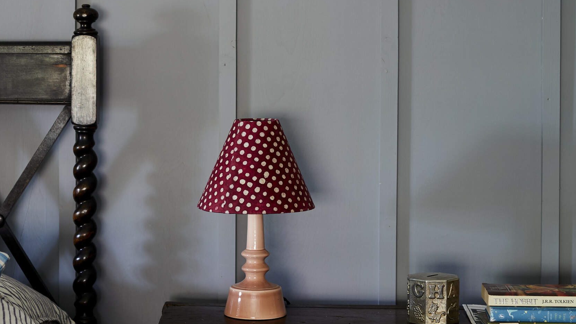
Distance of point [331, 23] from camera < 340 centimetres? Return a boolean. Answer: True
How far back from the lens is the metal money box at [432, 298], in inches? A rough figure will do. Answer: 63 inches.
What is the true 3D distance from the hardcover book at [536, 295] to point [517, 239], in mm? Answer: 258 millimetres.
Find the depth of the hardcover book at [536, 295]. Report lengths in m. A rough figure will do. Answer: 1.58 metres.
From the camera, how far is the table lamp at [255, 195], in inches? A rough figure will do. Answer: 61 inches.
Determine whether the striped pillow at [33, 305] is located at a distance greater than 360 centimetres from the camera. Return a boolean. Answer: False
